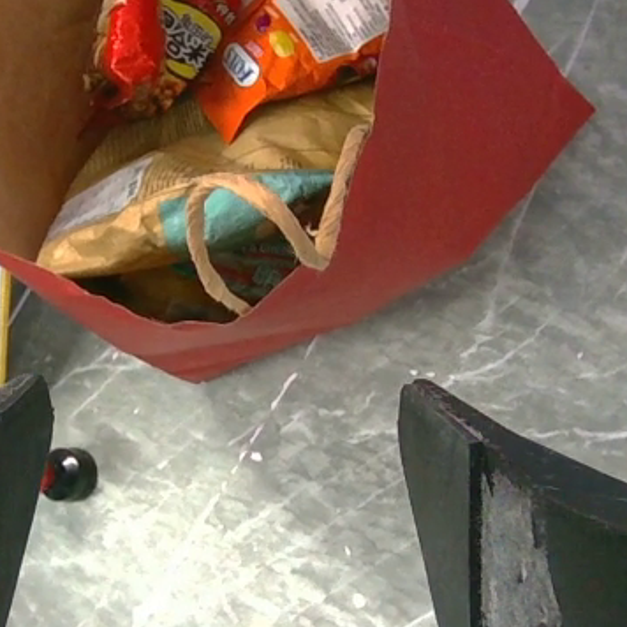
What's the remaining forward stroke to the big tan-orange bag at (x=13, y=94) (inches)? Number only.
8.7
What's the remaining forward stroke to the orange packet (inches)? Number only.
10.4
lateral offset of the big tan-orange bag from the gripper fingers (inches)? Number only. Positive means right.
-4.6
How far must the arm move sideways so the gripper is aligned with the orange packet (inches)? Number only. Count right as positive.
1.3
